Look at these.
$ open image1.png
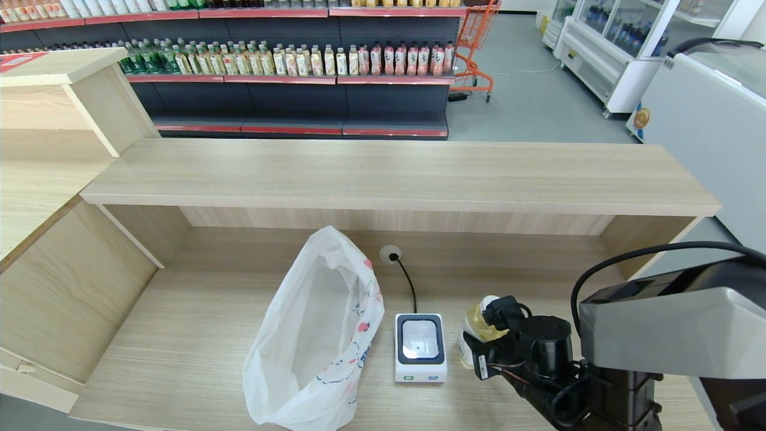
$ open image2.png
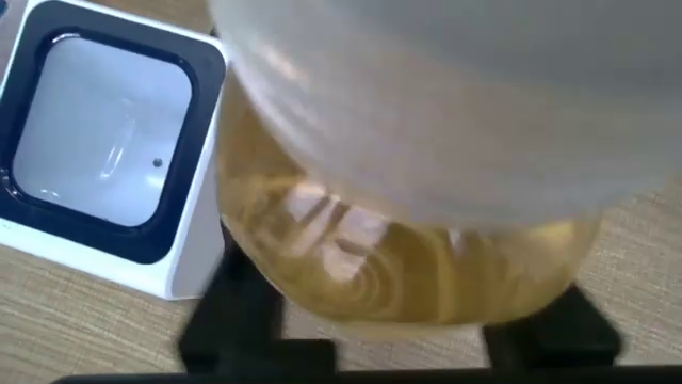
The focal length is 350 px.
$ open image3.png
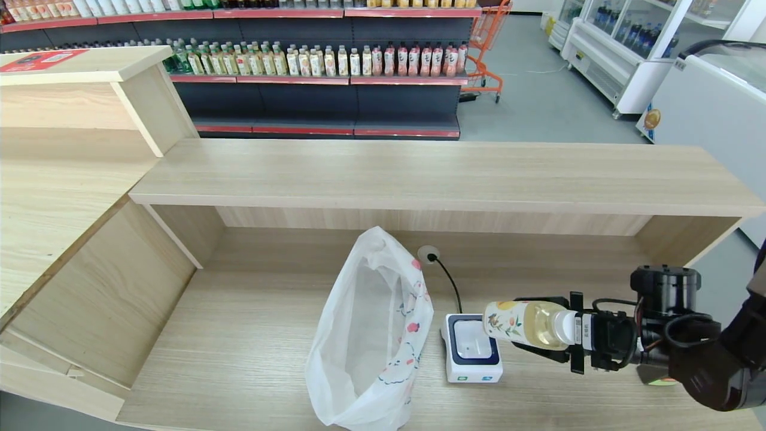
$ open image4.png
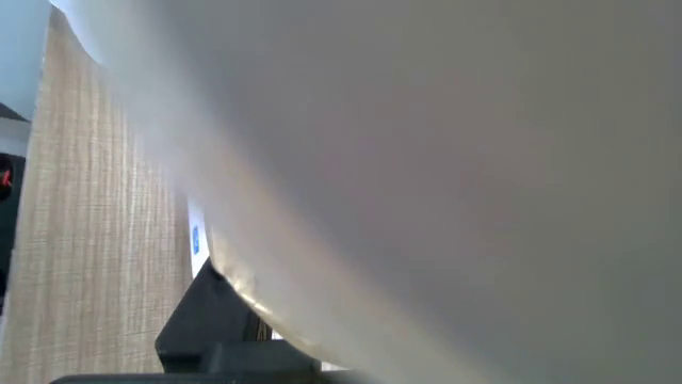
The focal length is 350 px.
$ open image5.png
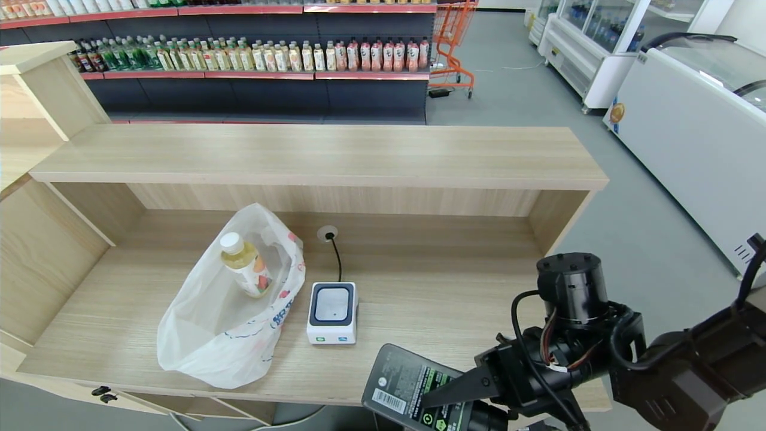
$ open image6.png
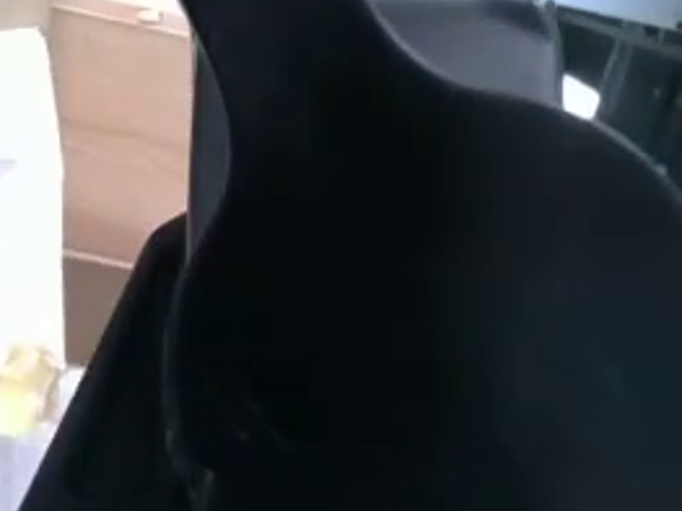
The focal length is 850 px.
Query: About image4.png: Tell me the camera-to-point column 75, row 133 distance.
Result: 9.0 inches
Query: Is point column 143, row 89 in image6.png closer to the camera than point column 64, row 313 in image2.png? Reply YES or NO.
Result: NO
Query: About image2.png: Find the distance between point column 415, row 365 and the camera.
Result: 6.8 inches
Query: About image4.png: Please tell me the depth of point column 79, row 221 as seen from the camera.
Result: 8.3 inches
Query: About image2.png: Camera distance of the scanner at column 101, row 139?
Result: 5.2 inches
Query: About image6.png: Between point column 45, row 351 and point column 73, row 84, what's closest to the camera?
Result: point column 45, row 351
